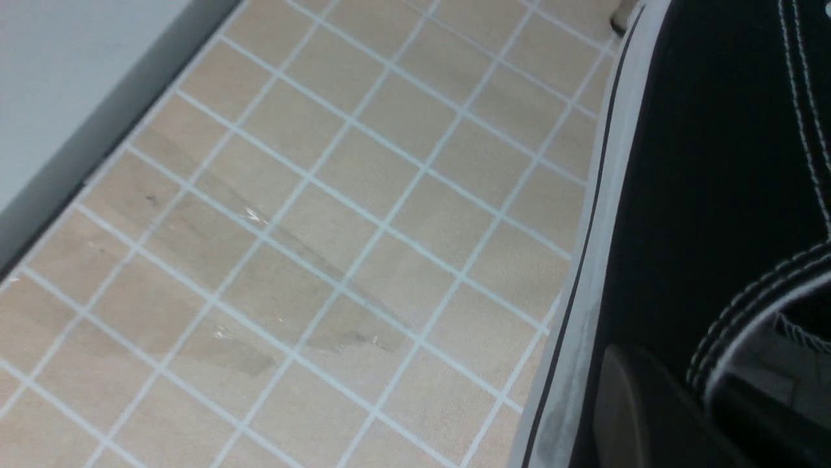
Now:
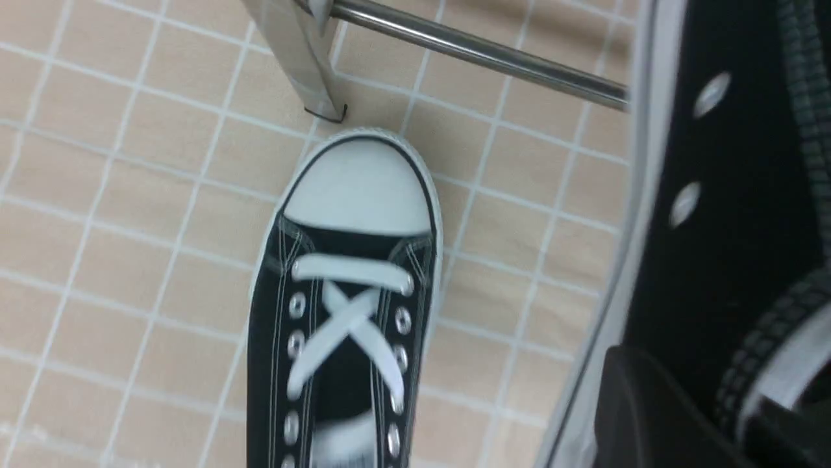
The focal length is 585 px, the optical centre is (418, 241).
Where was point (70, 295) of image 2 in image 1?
[352, 130]
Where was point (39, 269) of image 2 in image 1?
[331, 100]
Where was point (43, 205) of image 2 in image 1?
[352, 48]
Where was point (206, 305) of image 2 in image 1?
[473, 176]
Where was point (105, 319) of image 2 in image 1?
[377, 161]
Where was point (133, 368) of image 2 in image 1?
[389, 212]
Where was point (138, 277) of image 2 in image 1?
[418, 133]
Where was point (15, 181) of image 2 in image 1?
[334, 22]
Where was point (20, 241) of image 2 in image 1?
[322, 72]
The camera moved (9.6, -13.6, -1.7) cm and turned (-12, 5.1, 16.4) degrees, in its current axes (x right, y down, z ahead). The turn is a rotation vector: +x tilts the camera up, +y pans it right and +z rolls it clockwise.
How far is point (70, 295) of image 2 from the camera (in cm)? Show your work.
Same point in image 1: (352, 130)
Lens distortion: small
Corrected for the turn = (352, 130) rotated by (12, -5.1, -16.4) degrees = (244, 28)
Parallax in y = 28 − 295 = -267 px
Pixels from centre = 28 − 241 = -213 px
Depth = (focal length × move down − pixels from centre × move ahead) ÷ parallax = (585 × (-13.6) − (-213) × (-1.7)) ÷ (-267) = (-7956 − 362.1) ÷ (-267) = -8318.1 ÷ (-267) = 31.2 cm
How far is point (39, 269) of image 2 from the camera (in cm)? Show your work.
Same point in image 1: (331, 100)
Lens distortion: small
Corrected for the turn = (331, 100) rotated by (12, -5.1, -16.4) degrees = (210, 1)
Parallax in y = 1 − 269 = -268 px
Pixels from centre = 1 − 241 = -240 px
Depth = (focal length × move down − pixels from centre × move ahead) ÷ parallax = (585 × (-13.6) − (-240) × (-1.7)) ÷ (-268) = (-7956 − 408) ÷ (-268) = -8364 ÷ (-268) = 31.2 cm
